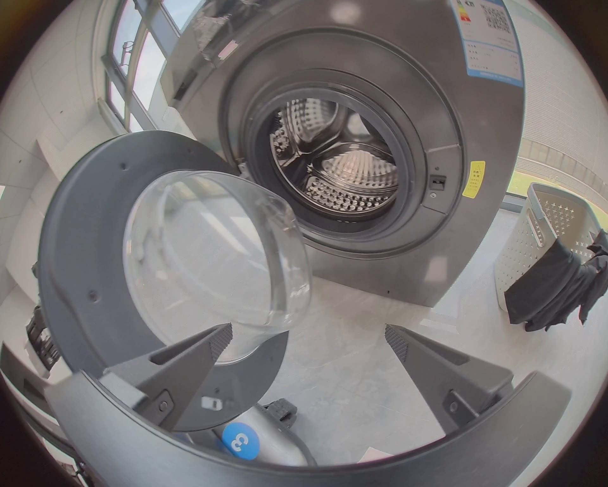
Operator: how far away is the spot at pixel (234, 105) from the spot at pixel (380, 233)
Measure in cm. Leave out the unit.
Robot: 36.3
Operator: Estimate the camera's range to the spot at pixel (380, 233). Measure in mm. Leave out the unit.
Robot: 315
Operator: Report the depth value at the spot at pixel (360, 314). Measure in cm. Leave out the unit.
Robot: 54.0
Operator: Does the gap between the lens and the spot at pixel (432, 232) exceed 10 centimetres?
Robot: Yes
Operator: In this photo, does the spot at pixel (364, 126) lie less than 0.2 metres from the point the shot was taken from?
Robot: No
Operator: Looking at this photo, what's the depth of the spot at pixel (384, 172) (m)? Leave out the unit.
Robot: 0.478
